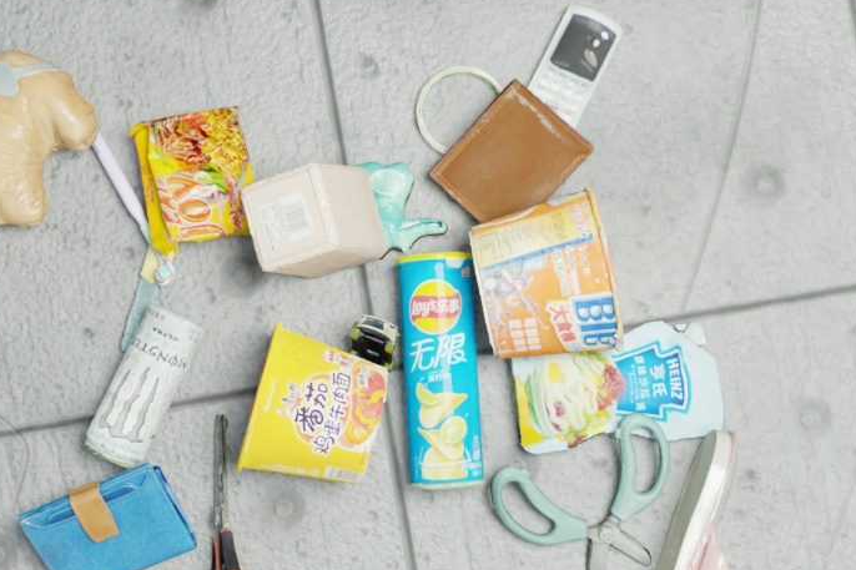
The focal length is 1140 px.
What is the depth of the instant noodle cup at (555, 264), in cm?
101.1
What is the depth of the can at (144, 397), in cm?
105.7
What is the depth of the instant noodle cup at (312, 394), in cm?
102.0
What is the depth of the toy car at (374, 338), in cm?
103.8
